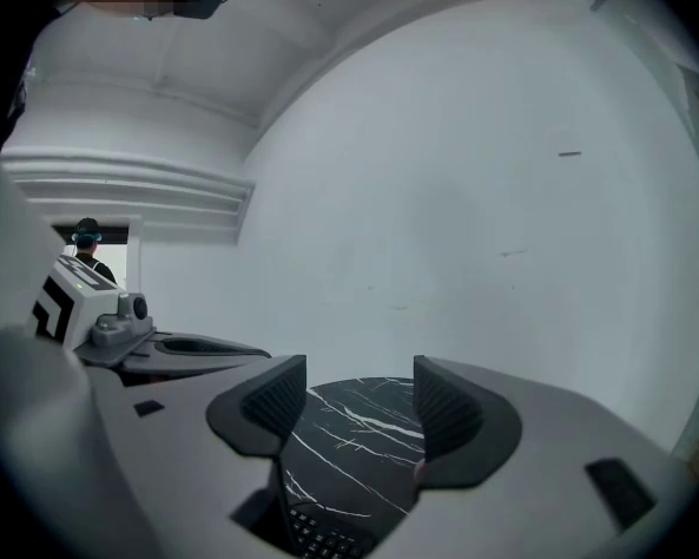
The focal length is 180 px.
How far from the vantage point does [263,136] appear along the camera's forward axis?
1.260 meters

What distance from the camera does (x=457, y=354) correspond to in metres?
0.512

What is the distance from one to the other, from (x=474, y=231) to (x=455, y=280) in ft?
0.532

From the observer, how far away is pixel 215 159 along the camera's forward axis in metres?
1.335

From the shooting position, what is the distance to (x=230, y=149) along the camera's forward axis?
1.436 m

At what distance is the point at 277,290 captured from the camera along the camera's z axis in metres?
1.143

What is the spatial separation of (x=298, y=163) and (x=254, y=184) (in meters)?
0.638

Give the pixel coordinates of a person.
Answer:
(85, 234)

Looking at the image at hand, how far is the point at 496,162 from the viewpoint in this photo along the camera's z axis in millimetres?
384

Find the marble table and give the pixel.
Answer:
(360, 438)

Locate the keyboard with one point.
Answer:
(324, 546)

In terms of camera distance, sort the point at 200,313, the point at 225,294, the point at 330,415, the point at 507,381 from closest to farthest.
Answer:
the point at 507,381 < the point at 330,415 < the point at 200,313 < the point at 225,294

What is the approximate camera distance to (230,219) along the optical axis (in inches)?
61.46

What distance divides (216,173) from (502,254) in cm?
170.5

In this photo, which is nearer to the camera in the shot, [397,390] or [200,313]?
[397,390]

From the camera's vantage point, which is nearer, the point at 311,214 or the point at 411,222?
the point at 411,222

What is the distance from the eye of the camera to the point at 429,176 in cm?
52.4

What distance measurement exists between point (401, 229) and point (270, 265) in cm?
93.2

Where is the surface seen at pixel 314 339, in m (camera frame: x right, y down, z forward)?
(-0.194, 0.327, 0.947)

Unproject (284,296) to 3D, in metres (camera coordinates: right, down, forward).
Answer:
(-0.409, 0.110, 1.092)
